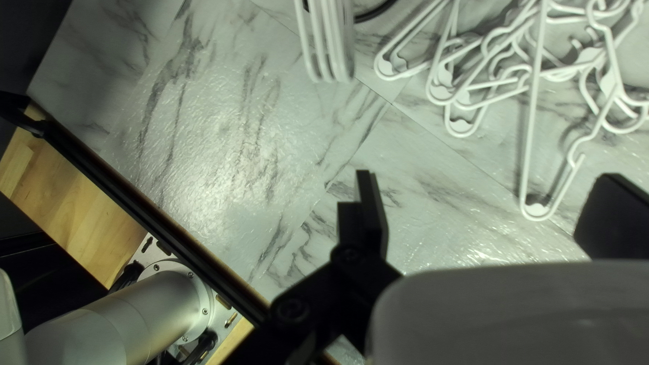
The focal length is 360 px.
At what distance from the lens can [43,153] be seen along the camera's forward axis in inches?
23.01

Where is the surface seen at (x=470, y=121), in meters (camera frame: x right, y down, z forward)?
(0.165, -0.081, 0.427)

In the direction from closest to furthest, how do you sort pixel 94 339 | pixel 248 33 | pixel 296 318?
1. pixel 296 318
2. pixel 94 339
3. pixel 248 33

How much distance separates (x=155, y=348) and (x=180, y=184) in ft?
0.708

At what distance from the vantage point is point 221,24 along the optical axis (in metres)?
0.490

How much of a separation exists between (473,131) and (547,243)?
0.495 feet

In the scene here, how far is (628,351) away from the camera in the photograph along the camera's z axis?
0.066 m

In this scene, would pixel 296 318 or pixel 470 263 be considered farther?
pixel 470 263

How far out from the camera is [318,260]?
1.600ft

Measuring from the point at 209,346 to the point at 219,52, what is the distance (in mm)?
410

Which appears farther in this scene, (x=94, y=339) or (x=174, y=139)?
(x=174, y=139)

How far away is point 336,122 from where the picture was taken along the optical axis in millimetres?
466

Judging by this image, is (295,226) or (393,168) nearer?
(393,168)

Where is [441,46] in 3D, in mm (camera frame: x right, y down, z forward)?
(128, -160, 410)

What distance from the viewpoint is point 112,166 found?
1.804 feet

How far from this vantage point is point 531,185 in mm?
418

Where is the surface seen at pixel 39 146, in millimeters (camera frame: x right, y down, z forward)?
(-452, -71, 585)

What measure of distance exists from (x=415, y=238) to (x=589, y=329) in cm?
38.9

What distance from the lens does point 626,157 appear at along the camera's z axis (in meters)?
0.393

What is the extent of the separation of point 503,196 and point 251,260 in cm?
32.9

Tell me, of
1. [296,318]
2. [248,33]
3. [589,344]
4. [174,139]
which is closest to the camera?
[589,344]

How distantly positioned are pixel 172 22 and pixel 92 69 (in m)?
0.146

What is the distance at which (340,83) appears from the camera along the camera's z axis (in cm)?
45.9
